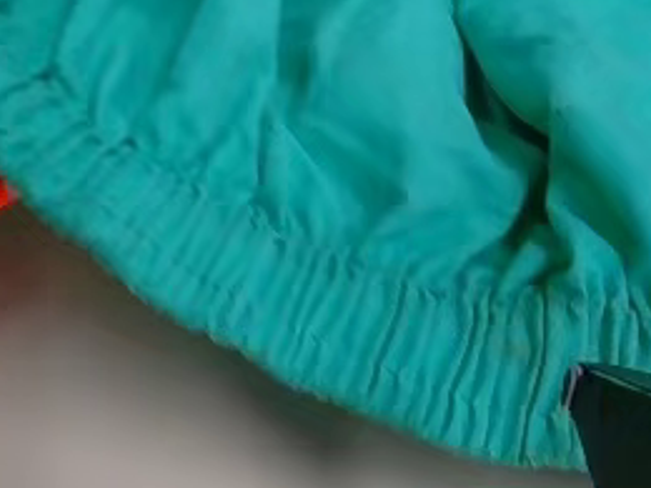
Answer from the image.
(1) Tell me if the spot at (607,71) is farther away than the waistband at (194,264).
Solution: Yes
(2) Give me the range from the camera to the spot at (214,51). (Unit: cm)
Solution: Measured from the camera, the spot at (214,51) is 14.4cm away.
(3) I'd like to know the distance between the waistband at (194,264) and the spot at (101,88). (Unit: cm)
Solution: As the crow flies, the waistband at (194,264) to the spot at (101,88) is 2.8cm.
(4) the depth at the spot at (96,26) in cm?
Solution: Relative to the camera, the spot at (96,26) sits at a depth of 13.6cm.
(5) Give me the range from the camera to the spot at (459,289). (Unit: cm)
Solution: The distance from the camera to the spot at (459,289) comes out to 14.5cm.
(6) So is the spot at (234,111) further from the camera than 30cm, would you say?
Solution: No
